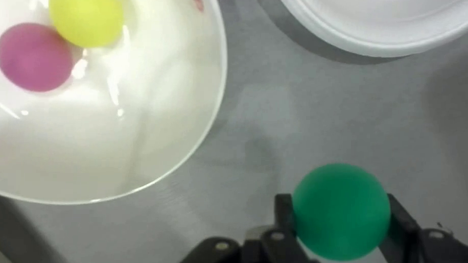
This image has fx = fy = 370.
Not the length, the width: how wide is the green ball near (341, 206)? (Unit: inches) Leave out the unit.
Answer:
1.5
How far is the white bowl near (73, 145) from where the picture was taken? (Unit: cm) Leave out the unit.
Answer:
26.4
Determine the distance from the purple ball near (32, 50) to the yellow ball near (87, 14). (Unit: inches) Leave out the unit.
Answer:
1.7
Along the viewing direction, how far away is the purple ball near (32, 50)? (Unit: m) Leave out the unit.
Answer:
0.218
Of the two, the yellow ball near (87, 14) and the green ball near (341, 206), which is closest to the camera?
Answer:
green ball
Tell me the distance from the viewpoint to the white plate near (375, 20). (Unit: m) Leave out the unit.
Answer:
0.273
